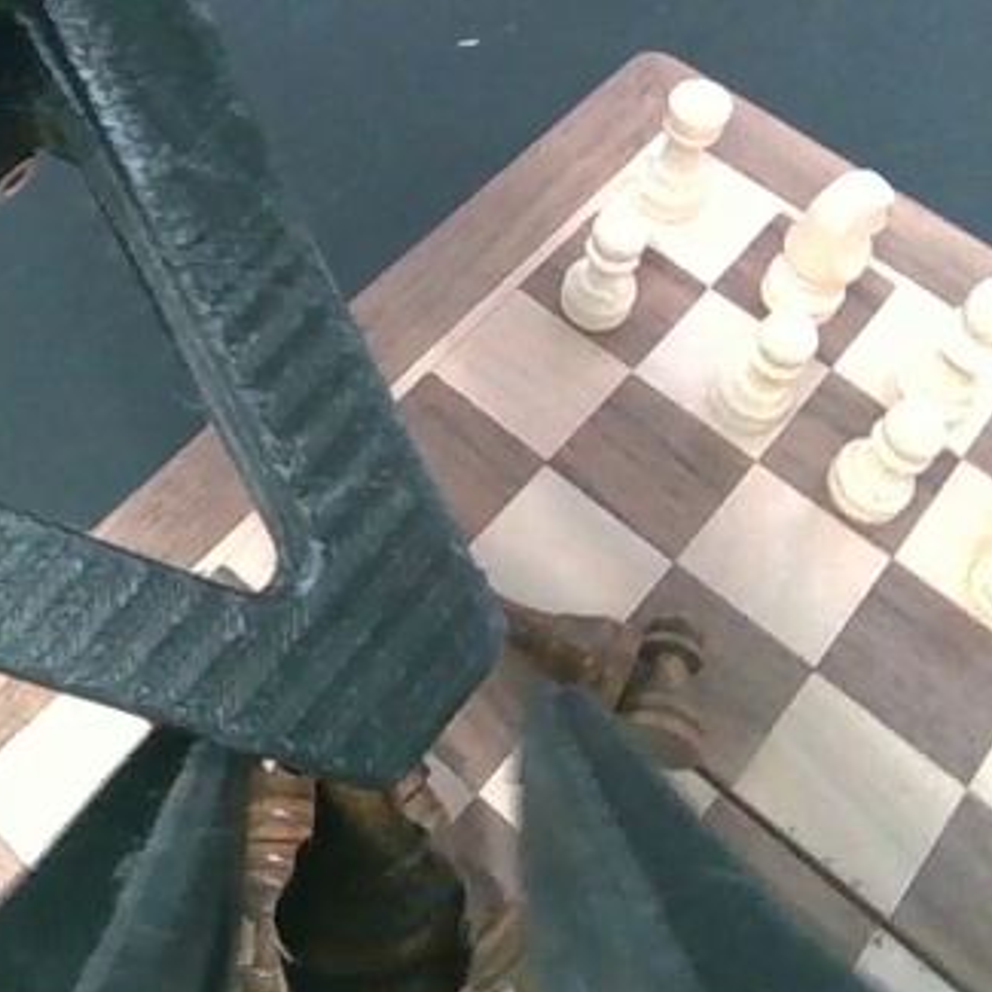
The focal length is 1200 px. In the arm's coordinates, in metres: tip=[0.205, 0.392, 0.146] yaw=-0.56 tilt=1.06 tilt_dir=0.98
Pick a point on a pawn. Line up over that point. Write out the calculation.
Pawn: pixel (877, 468)
Where the gripper would land: (379, 757)
Error right in the image ≈ 0.099 m
Error up in the image ≈ 0.081 m
Image right, in the arm's axes = (cos(yaw), sin(yaw)) = (cos(-0.56), sin(-0.56)) = (0.847, -0.531)
Image up, in the arm's axes = (-sin(yaw), cos(yaw)) = (0.531, 0.847)
Move = error right * image right + error up * image up = 0.099 * (0.847, -0.531) + 0.081 * (0.531, 0.847) = (0.127, 0.016) m
New position = tip + move = (0.205, 0.392) + (0.127, 0.016) = (0.332, 0.408) m
Length of the move = sqrt(0.127^2 + 0.016^2) = 0.128 m
Lined up already (within 0.02 m)? 0.128 >= 0.02, so no
